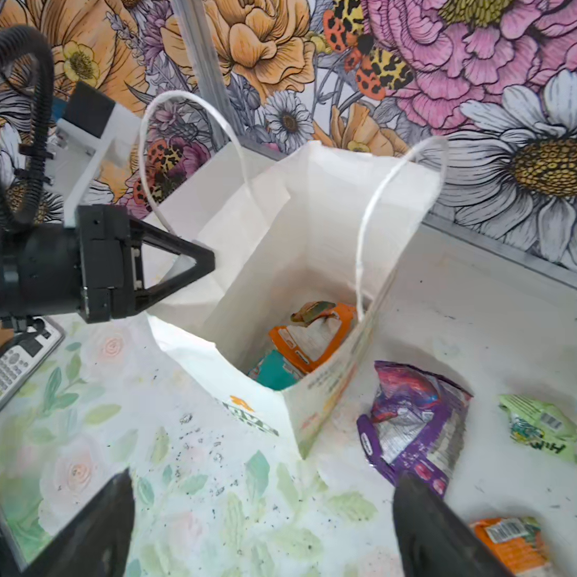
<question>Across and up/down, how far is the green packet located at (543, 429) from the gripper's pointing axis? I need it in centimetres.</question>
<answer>Right: 28.2 cm / down: 18.2 cm.</answer>
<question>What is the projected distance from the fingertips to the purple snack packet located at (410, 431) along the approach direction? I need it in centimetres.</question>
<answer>20.8 cm.</answer>
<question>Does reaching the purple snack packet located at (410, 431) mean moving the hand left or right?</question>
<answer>Right.</answer>
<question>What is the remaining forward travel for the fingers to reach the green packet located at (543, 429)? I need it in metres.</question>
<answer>0.190 m.</answer>
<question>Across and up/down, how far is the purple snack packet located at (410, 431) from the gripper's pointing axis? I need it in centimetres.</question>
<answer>Right: 16.1 cm / down: 20.5 cm.</answer>
